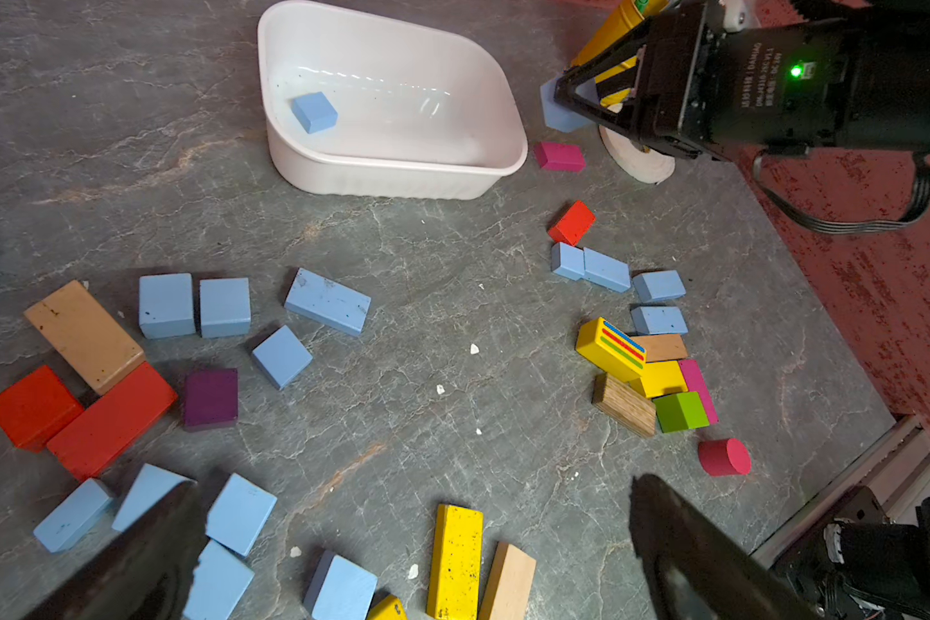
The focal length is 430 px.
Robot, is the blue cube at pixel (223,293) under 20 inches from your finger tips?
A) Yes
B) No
A

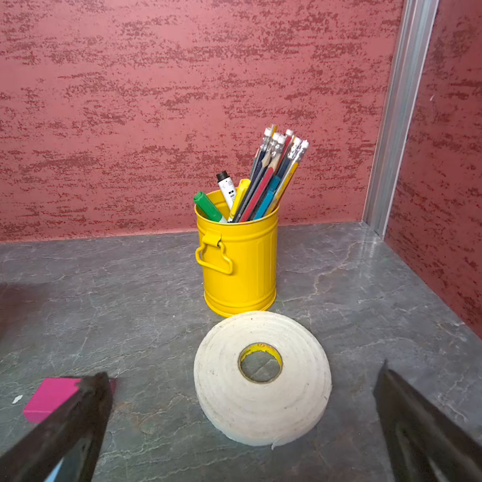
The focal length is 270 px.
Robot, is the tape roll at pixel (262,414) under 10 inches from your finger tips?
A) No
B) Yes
B

